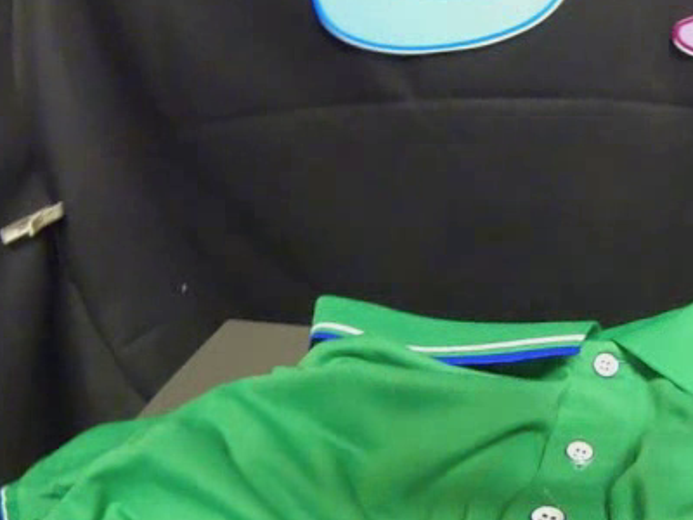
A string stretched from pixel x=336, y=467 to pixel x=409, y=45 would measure 55.9 cm.
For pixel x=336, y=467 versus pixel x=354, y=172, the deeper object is pixel x=354, y=172.
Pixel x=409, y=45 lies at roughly 59.5 cm from the camera.
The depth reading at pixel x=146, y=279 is 89.3 cm.
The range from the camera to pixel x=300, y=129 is 69.7 cm.
